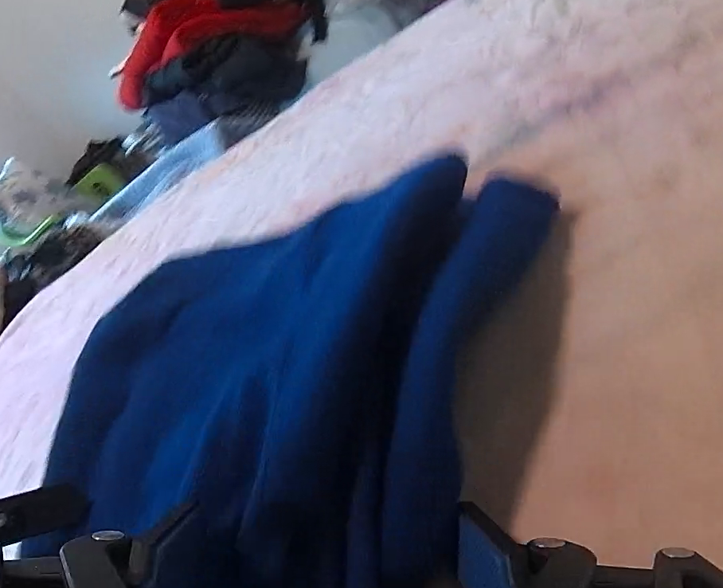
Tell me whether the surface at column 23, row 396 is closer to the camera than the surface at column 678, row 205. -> no
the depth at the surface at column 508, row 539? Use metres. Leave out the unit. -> 0.103
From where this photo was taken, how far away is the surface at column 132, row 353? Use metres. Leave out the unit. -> 0.284
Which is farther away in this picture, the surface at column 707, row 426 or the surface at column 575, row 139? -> surface at column 575, row 139
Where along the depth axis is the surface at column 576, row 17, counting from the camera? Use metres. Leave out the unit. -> 0.366
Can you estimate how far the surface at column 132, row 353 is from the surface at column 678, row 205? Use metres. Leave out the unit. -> 0.254
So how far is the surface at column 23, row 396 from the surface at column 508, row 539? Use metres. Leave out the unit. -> 0.587
